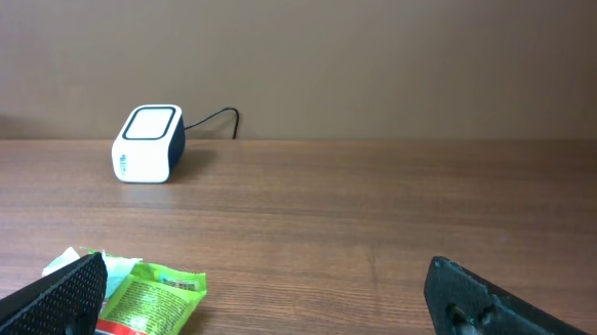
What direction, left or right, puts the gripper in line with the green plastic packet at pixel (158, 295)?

left

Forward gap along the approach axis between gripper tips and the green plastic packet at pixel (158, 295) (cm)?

12.2

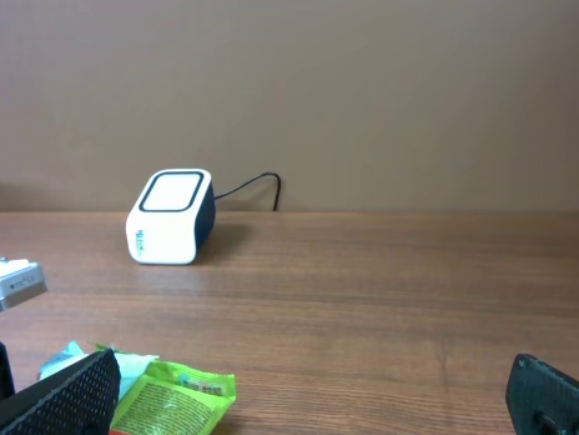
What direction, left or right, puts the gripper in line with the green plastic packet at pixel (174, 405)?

left

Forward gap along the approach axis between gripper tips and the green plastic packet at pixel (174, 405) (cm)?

11.9

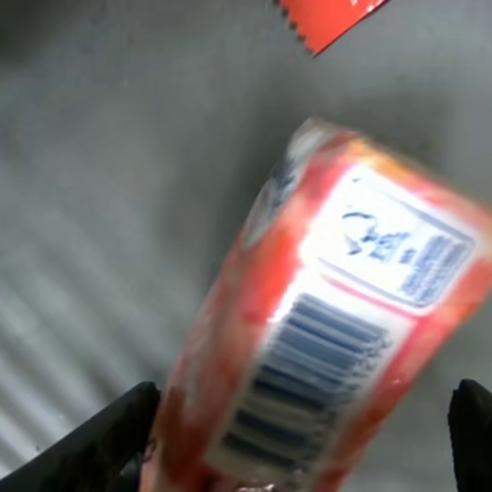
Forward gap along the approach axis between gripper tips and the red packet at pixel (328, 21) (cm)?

3.0

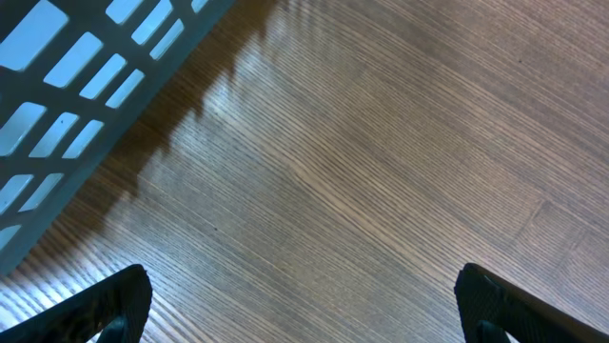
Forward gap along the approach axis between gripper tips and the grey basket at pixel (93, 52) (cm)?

8.1

